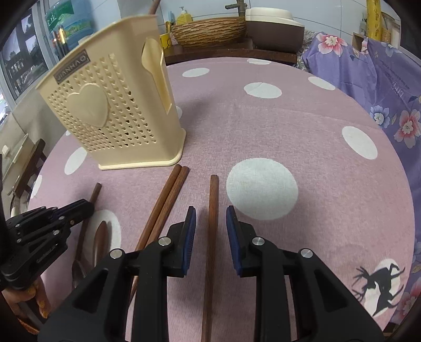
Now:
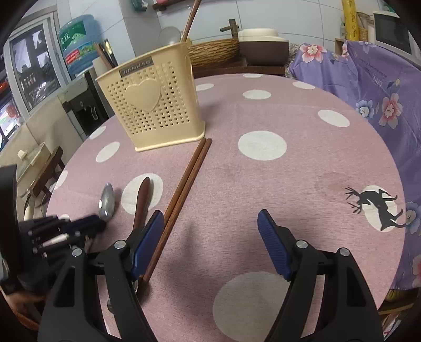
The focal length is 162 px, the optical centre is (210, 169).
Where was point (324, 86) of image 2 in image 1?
[340, 84]
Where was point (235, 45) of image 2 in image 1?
[240, 24]
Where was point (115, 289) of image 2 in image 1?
on the gripper
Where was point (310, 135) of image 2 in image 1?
[332, 174]
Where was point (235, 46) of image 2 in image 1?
[241, 26]
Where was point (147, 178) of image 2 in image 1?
[104, 223]
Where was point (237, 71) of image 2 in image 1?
[241, 55]
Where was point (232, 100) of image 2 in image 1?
[228, 96]
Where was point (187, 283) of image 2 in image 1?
out of view
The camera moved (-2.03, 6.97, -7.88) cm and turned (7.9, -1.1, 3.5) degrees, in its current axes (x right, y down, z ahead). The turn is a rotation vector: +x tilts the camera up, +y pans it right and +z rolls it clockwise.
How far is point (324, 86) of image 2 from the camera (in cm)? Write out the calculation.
Same point in image 1: (340, 84)
Lens distortion: too large to triangulate
Depth ≈ 50.4 cm
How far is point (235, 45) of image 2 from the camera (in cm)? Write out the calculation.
Same point in image 1: (240, 24)
Lens distortion: too large to triangulate
Depth ≈ 64.3 cm
